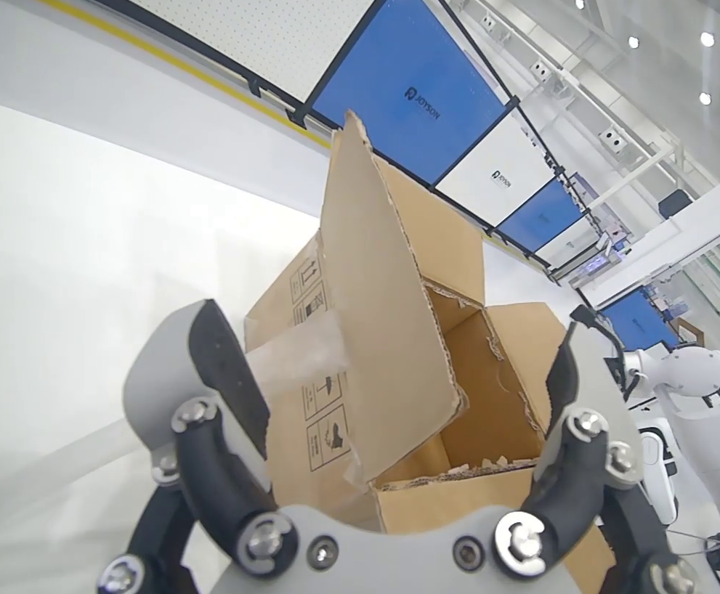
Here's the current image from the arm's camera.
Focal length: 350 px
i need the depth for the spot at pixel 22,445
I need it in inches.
9.5 inches.
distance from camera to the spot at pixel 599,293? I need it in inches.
220.3 inches.
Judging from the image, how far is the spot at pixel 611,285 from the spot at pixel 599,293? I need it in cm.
22.4 centimetres.
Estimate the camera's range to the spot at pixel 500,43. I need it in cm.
502.7 centimetres.
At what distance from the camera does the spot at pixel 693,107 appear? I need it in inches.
185.1 inches.
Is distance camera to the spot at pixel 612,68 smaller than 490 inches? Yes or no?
Yes.
